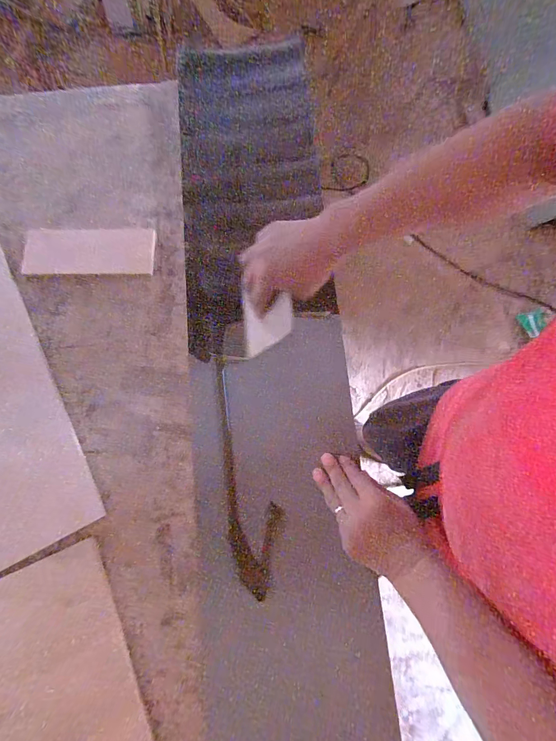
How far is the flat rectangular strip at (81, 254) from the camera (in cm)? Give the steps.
Endpoints: (23, 252), (155, 251)
Real size ≈ 21.5 cm
Size in the image = √((155 − 23)² + (252 − 251)²) = 132 px
Focal length ≈ 360 px
Distance = focal length × real size ÷ size in the image = 360 × 21.5 ÷ 132 = 58.6 cm
